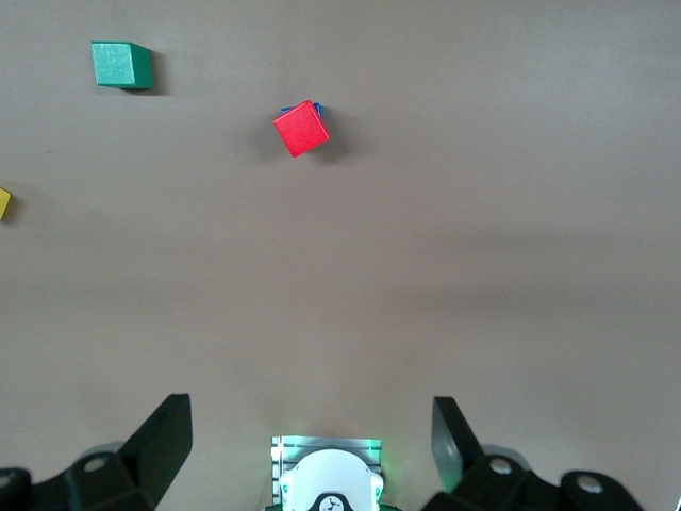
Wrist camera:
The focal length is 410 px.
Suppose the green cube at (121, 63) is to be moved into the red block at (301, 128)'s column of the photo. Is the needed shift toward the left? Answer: no
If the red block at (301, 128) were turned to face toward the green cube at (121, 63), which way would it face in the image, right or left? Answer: left
